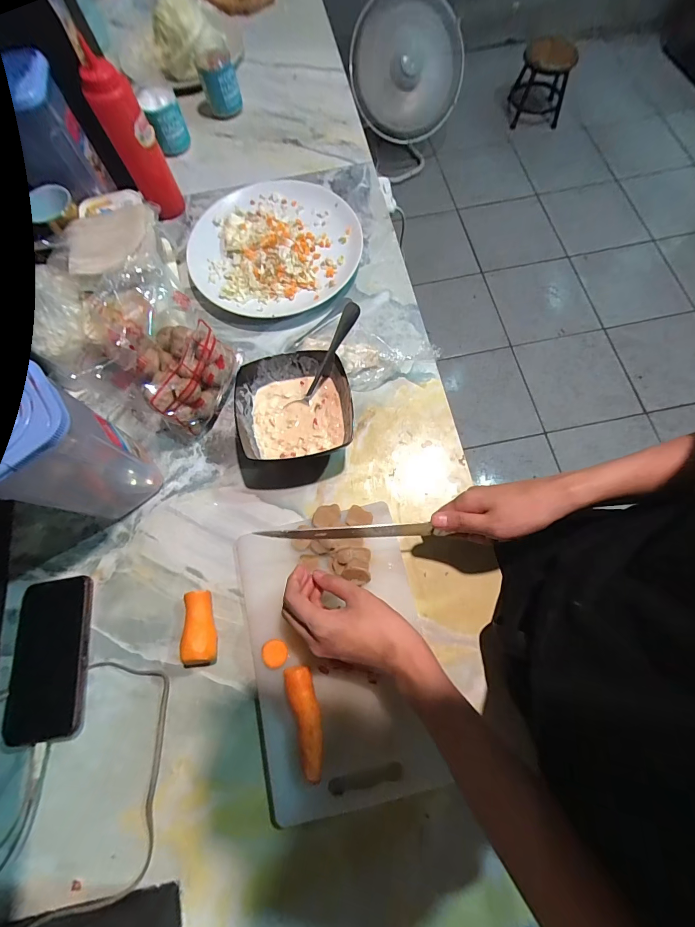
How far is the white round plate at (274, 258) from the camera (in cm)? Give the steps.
Opposite edges: (186, 249), (363, 249)
True size ≈ 27.9 cm
Size in pixels = 363 - 186 = 177 px
Focal length ≈ 370 px
Depth = focal length × true size / size in pixels = 370 × 27.9 / 177 = 58.3 cm
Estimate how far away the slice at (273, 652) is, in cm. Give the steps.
Opposite edges: (274, 639), (274, 670)
True size ≈ 3.4 cm
Size in pixels = 670 - 639 = 31 px
Depth = focal length × true size / size in pixels = 370 × 3.4 / 31 = 40.6 cm
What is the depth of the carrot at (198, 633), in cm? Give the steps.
Opposite edges: (197, 590), (197, 667)
True size ≈ 8.6 cm
Size in pixels = 667 - 590 = 77 px
Depth = focal length × true size / size in pixels = 370 × 8.6 / 77 = 41.3 cm
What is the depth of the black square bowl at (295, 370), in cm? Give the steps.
Opposite edges: (234, 406), (353, 406)
True size ≈ 15.4 cm
Size in pixels = 353 - 234 = 119 px
Depth = focal length × true size / size in pixels = 370 × 15.4 / 119 = 47.9 cm
